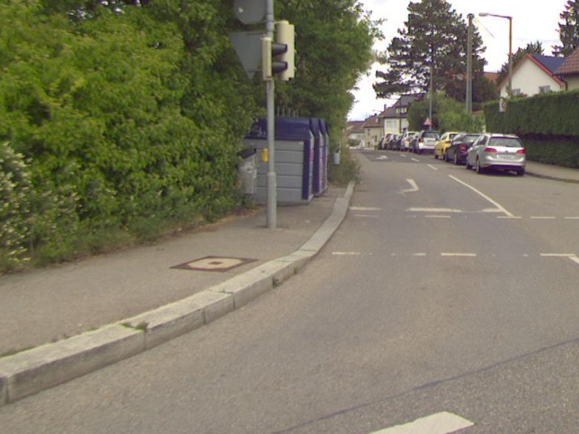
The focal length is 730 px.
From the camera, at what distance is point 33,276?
7.49 meters

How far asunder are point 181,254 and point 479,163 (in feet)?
62.1

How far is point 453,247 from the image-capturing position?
989cm

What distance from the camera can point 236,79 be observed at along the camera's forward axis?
14467 mm

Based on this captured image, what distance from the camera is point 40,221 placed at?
8.03 metres

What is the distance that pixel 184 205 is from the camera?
35.9ft

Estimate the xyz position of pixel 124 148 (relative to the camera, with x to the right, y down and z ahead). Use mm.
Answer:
(-2021, -855, 9632)

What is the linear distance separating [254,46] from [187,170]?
7.26ft

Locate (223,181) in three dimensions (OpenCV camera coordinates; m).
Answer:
(-1.03, -0.58, 12.25)

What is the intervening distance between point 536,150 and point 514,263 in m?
25.1

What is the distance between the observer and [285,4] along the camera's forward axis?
18.9 m

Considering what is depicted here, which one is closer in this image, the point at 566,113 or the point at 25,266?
the point at 25,266

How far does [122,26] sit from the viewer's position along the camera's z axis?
1047 centimetres

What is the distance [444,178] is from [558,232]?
33.7 ft

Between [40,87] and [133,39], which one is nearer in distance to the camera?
[40,87]

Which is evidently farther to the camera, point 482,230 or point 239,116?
point 239,116

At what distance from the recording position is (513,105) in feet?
116

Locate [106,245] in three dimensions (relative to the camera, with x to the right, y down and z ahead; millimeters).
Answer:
(-2044, 288, 8928)

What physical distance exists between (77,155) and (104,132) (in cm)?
93

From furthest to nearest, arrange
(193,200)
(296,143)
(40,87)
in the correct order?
(296,143)
(193,200)
(40,87)

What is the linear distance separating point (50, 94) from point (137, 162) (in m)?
1.41

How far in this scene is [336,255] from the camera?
369 inches

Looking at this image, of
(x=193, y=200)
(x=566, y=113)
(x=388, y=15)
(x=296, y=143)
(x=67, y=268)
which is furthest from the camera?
(x=566, y=113)
